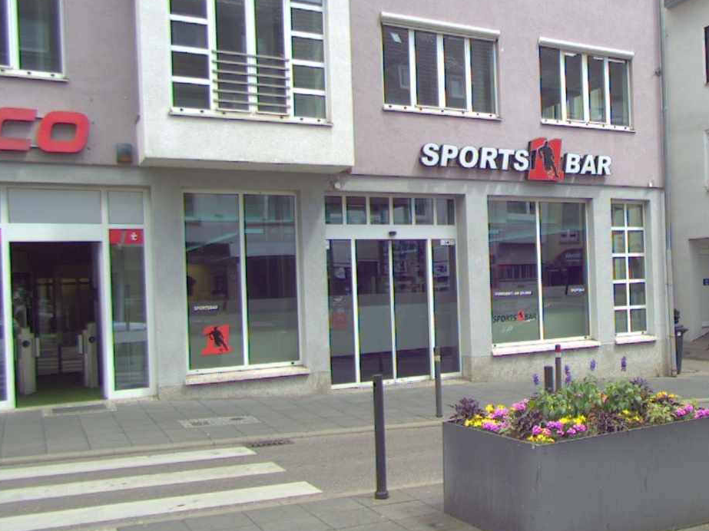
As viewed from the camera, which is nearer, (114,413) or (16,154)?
(114,413)

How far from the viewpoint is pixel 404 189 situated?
44.7 feet

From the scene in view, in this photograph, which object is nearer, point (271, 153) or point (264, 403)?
point (264, 403)

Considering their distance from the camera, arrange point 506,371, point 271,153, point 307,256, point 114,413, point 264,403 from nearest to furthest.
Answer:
point 114,413 < point 264,403 < point 271,153 < point 307,256 < point 506,371

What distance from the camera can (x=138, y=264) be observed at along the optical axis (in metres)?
11.7

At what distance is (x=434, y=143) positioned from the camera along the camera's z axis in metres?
13.4

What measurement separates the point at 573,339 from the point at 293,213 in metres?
5.98

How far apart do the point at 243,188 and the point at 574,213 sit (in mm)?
8684

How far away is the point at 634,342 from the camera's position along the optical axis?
15047mm

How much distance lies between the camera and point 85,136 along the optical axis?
11.4 m

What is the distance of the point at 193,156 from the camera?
11523mm

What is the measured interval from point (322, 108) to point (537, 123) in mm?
4618

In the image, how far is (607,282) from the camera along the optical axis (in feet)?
48.8

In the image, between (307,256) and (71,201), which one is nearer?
(71,201)

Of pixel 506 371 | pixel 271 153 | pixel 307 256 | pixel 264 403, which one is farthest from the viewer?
pixel 506 371

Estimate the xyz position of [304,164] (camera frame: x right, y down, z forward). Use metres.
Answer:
(-0.75, -1.55, 12.38)

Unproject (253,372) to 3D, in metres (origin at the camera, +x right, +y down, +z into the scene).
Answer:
(-1.53, 1.61, 12.18)

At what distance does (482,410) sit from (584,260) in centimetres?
604

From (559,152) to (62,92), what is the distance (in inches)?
335

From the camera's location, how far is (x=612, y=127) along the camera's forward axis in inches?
589

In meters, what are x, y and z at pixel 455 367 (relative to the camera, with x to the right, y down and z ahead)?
(1.88, 1.82, 13.87)

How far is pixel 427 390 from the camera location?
12110mm

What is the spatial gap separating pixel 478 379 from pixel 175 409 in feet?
17.2
